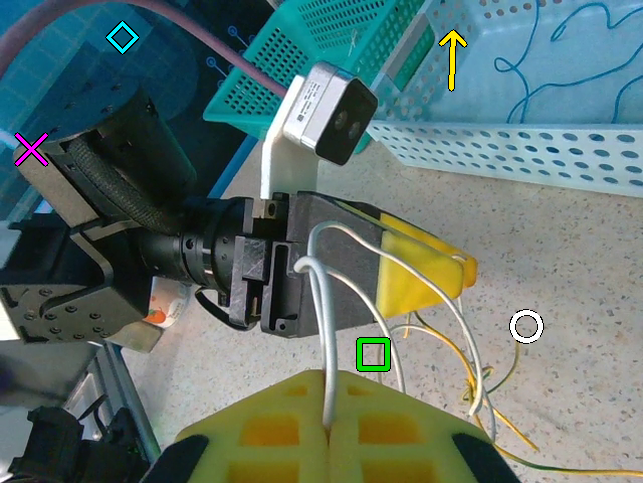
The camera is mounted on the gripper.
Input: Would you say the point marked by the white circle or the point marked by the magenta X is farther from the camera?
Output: the point marked by the white circle
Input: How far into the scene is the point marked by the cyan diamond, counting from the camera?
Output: roughly 63.6 cm
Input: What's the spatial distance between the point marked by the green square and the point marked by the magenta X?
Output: roughly 28.0 cm
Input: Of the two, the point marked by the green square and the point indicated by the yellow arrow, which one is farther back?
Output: the point indicated by the yellow arrow
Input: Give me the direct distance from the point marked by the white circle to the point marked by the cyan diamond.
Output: roughly 71.4 cm
